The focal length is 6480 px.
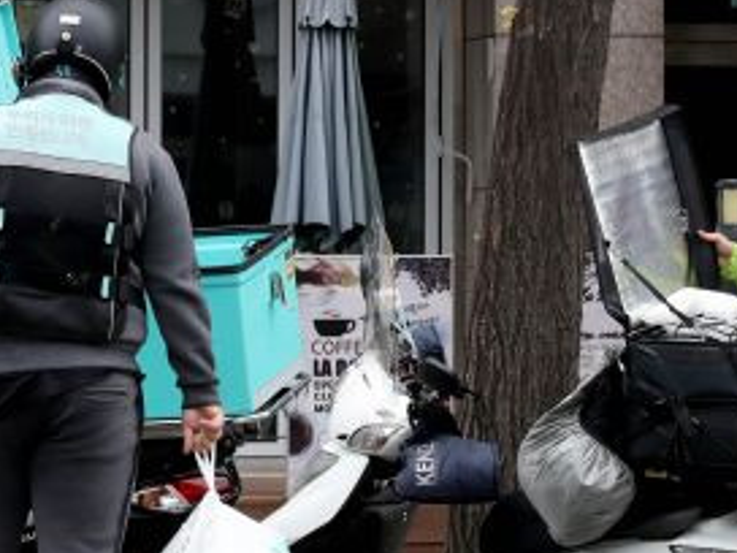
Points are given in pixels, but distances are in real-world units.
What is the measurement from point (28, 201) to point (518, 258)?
6248 millimetres

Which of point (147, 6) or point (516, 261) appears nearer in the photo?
point (516, 261)

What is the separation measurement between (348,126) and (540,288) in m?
5.69

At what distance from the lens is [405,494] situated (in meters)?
17.9

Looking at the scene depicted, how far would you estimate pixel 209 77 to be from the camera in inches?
1142

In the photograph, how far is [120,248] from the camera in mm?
15629

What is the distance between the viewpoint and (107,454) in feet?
51.7

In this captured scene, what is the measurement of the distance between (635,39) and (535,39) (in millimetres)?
6635

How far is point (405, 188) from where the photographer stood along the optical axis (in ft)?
95.9

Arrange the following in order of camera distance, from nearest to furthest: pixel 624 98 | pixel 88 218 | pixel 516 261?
pixel 88 218 → pixel 516 261 → pixel 624 98

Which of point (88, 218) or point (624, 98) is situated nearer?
point (88, 218)

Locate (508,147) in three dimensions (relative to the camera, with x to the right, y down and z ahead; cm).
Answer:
(47, -43, 2160)

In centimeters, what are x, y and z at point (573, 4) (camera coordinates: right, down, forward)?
(68, -90, 2147)

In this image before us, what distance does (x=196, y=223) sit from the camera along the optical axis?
2867 cm

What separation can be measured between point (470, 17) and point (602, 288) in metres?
11.7

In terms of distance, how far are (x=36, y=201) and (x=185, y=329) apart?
0.58 metres

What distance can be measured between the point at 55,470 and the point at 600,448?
1.99m

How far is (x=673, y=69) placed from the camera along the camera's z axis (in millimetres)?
28948

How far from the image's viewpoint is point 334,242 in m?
26.9

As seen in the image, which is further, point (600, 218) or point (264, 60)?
point (264, 60)

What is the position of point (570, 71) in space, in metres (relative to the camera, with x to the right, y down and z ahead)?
(0.67, -0.68, 21.52)

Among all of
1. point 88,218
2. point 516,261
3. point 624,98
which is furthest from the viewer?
point 624,98

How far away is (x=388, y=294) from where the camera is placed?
18408 millimetres
